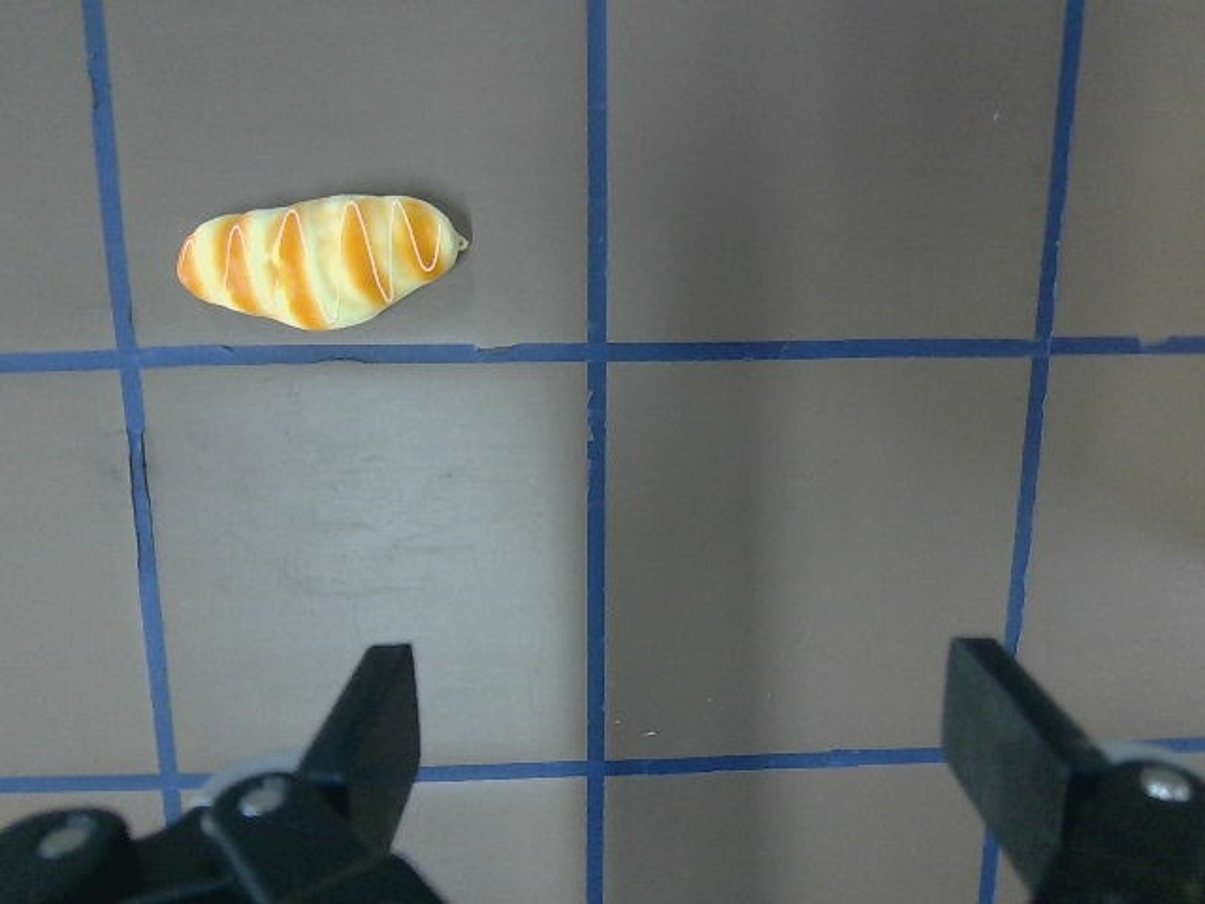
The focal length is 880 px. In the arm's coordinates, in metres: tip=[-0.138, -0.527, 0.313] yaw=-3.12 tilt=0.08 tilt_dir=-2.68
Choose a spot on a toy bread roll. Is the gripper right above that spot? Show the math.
Toy bread roll: pixel (328, 262)
Where the gripper would land: (609, 421)
Gap right in the image ≈ -0.131 m
Gap up in the image ≈ 0.084 m
Image right, in the arm's axes = (cos(yaw), sin(yaw)) = (cos(-3.12), sin(-3.12)) = (-1.000, -0.022)
Image up, in the arm's axes = (-sin(yaw), cos(yaw)) = (0.022, -1.000)
Move = gap right · image right + gap up · image up = -0.131 · (-1.000, -0.022) + 0.084 · (0.022, -1.000) = (0.133, -0.081) m
Target = tip + move = (-0.138, -0.527) + (0.133, -0.081) = (-0.005, -0.608) m
Length of the move = √(0.133² + (-0.081)²) = 0.156 m
Lined up (within 0.02 m)? 0.156 ≥ 0.02, so no
